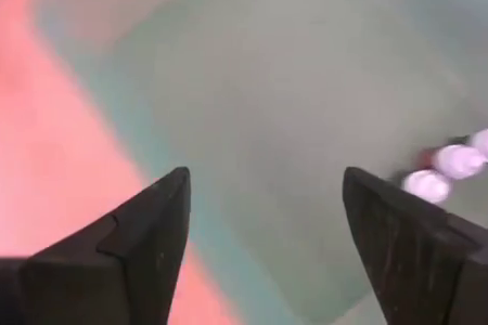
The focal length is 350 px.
### Relative to where the hand is now, is the tiny white-capped bottle at pixel column 426, row 183 left or right?
a: right b: left
a

### In the approach direction, what's the distance between the fingertips and the tiny white-capped bottle at pixel column 426, row 183?
a: 31 mm b: 58 mm c: 17 mm d: 108 mm
b

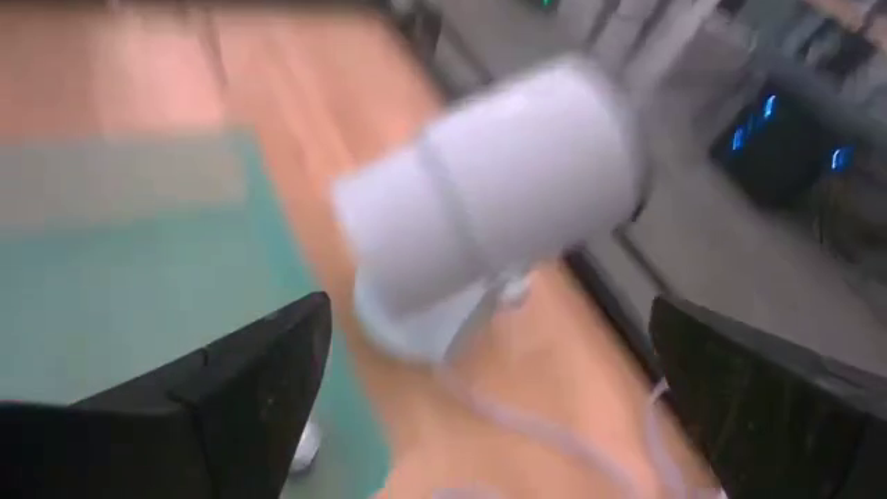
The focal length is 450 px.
### Relative to where the hand is now, is the white lamp at pixel column 513, row 180 left or right?
a: right b: left
a

### In the approach direction, what's the distance between the fingertips and the white lamp at pixel column 513, row 180?
a: 205 mm b: 126 mm
b

